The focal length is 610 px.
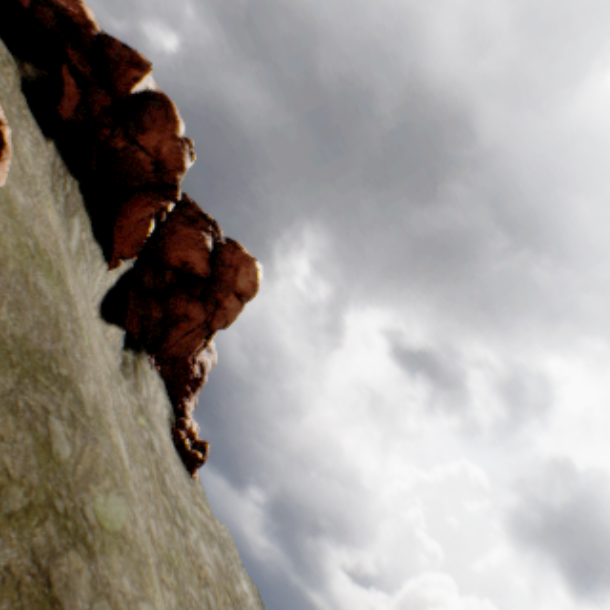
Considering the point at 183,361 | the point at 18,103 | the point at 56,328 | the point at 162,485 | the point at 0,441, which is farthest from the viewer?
the point at 183,361

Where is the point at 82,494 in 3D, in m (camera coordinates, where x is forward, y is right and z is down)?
(15.59, -5.04, 4.35)

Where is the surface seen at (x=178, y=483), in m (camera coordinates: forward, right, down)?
(29.93, -5.59, 8.05)

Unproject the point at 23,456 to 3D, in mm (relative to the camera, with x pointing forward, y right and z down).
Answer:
(14131, -5747, 3096)

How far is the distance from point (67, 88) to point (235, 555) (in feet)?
154

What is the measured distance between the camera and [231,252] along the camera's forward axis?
36.9 m

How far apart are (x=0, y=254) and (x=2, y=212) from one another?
131 cm

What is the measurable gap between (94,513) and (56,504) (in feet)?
4.80

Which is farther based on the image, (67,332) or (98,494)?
(67,332)

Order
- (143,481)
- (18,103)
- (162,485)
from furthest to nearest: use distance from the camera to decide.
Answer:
(162,485) → (143,481) → (18,103)

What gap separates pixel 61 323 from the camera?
692 inches

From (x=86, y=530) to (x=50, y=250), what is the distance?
25.8 ft

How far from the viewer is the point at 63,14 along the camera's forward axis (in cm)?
2413

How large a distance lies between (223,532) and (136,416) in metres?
36.6

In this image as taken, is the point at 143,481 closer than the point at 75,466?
No

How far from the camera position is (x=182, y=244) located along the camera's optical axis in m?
34.6

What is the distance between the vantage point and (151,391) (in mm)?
31765

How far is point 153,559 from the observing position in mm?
21996

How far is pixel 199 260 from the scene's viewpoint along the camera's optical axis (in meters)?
34.6

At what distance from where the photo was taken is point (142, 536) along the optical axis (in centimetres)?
1811

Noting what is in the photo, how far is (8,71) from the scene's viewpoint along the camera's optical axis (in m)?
20.3

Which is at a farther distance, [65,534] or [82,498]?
[82,498]

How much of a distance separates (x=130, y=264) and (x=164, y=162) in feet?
16.5
